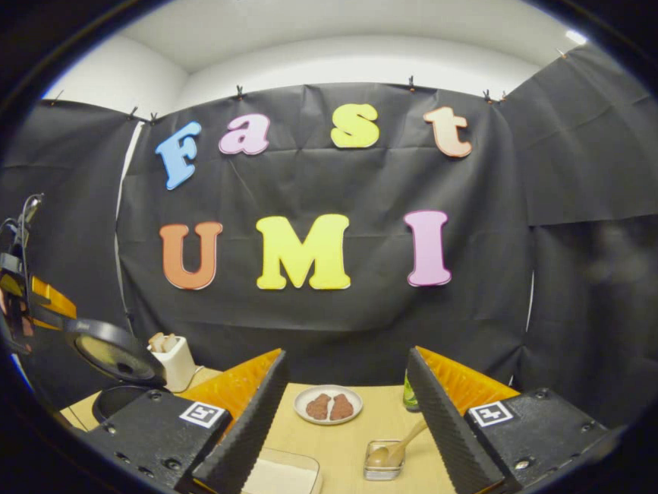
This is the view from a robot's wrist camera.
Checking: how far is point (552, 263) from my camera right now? Depth: 0.634 m.
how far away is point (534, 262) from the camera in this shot Somewhere near 0.739 m.
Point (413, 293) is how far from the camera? That's 0.831 m.
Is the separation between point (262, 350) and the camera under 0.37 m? nope
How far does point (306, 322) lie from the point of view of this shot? Point (306, 322) sits about 0.858 m away.
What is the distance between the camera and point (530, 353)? Close to 0.656 m.
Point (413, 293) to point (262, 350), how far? It comes to 0.637 m.
